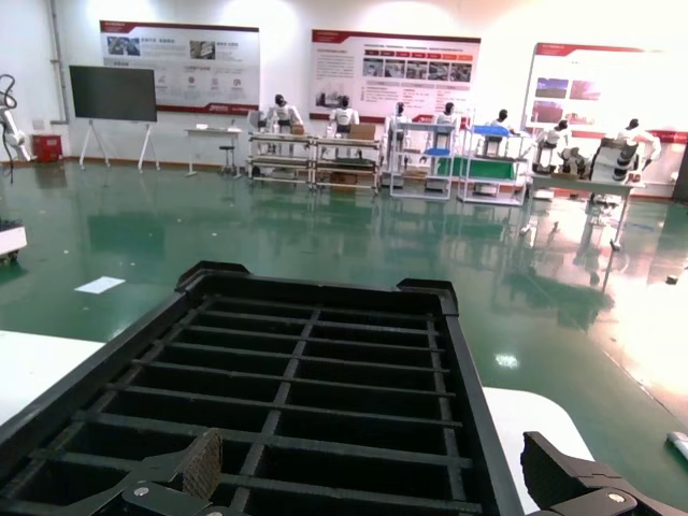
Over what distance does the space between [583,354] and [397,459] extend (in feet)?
7.71

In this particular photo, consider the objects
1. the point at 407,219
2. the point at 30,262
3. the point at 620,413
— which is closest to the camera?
the point at 620,413

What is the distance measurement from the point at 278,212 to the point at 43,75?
510.4cm

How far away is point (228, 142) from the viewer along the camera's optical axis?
278.88 inches

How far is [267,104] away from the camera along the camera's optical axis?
23.021 ft

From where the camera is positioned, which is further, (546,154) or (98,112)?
(98,112)

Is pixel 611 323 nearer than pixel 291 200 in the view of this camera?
Yes

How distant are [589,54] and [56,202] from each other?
708.5 cm

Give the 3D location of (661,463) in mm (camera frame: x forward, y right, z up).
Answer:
(1529, 1157, -746)

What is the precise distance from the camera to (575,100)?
235.23 inches

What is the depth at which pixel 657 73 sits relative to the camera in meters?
5.71

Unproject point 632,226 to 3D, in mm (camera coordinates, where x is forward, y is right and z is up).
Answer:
(5240, 3597, 433)

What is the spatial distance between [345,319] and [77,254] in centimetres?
335.7

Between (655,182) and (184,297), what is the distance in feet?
24.28

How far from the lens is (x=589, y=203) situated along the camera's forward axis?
617.1cm

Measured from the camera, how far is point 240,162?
711.1 centimetres

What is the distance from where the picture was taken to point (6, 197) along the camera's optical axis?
187.26 inches

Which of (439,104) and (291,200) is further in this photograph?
(439,104)

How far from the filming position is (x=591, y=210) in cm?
601.5

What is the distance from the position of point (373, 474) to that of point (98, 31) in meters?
8.67

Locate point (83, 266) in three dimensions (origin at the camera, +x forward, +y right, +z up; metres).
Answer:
(2.958, -1.861, -0.038)

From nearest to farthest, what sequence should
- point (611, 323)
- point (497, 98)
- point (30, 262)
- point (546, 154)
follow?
point (611, 323), point (30, 262), point (546, 154), point (497, 98)

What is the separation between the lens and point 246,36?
6.72m
